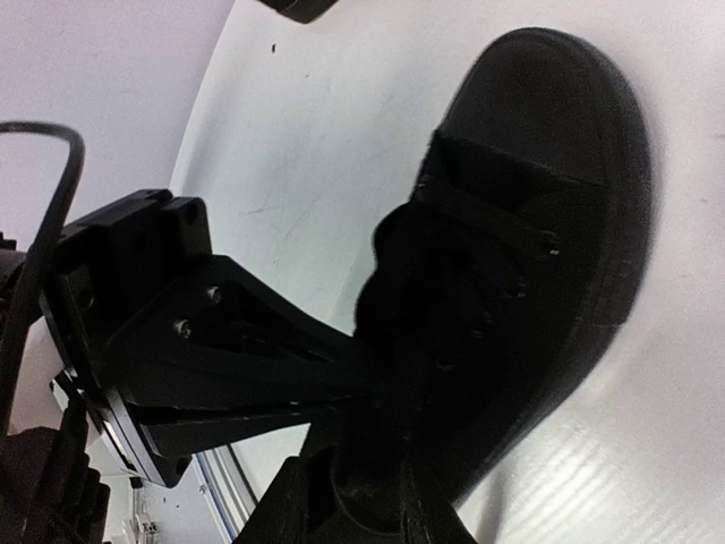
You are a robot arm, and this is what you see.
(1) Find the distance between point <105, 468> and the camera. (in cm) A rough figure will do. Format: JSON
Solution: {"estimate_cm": 133}
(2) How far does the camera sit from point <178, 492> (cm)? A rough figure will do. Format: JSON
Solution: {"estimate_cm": 45}
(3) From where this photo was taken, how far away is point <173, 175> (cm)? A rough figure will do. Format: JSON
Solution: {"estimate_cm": 58}
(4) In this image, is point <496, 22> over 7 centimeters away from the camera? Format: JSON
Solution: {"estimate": true}
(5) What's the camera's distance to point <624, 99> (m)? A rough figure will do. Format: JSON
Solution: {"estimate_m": 0.09}
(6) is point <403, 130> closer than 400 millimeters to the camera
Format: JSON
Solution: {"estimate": true}
